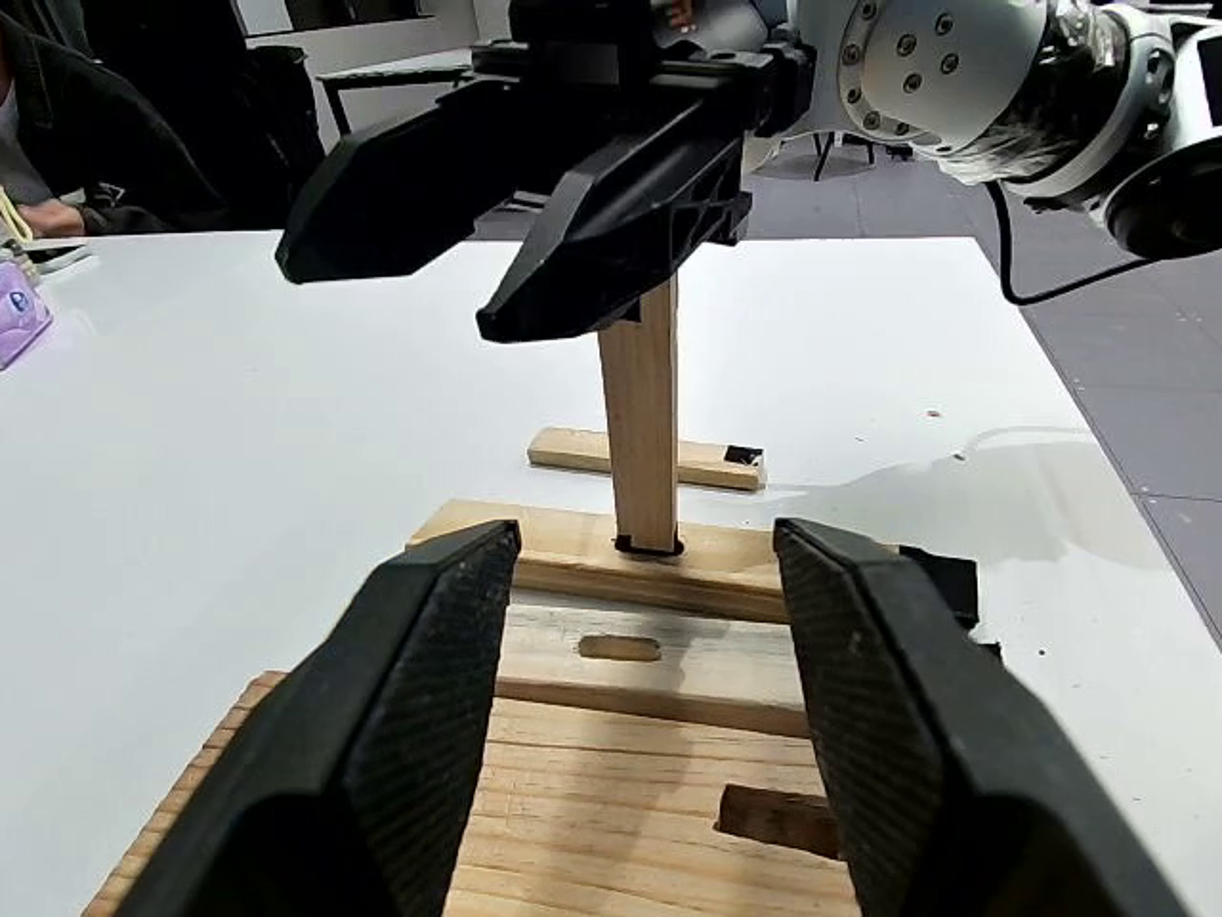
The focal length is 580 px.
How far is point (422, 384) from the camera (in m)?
0.41
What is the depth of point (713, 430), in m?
0.35
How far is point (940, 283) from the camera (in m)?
0.49
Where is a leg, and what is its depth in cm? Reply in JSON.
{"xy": [634, 348], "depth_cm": 18.7}
